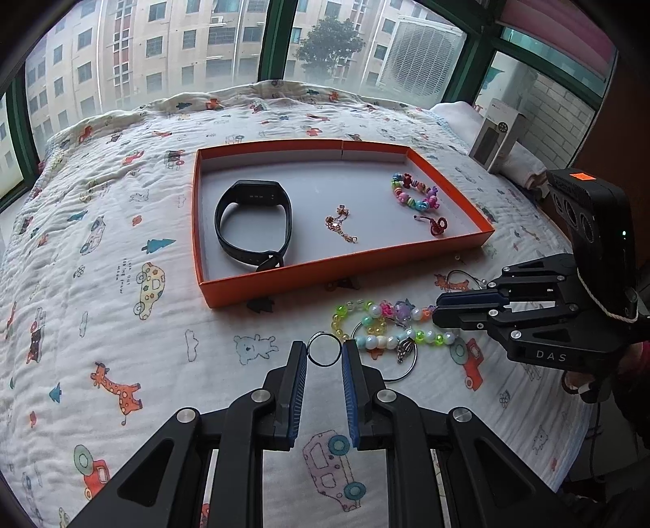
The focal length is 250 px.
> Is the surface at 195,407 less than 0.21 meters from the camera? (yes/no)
Yes
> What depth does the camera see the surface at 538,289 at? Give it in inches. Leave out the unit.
5.6
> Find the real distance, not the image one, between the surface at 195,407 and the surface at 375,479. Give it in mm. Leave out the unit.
114
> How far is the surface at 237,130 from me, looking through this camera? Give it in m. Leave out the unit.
0.317
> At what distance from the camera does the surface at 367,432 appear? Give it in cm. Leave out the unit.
6.6
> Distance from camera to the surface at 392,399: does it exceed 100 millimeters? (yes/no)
No
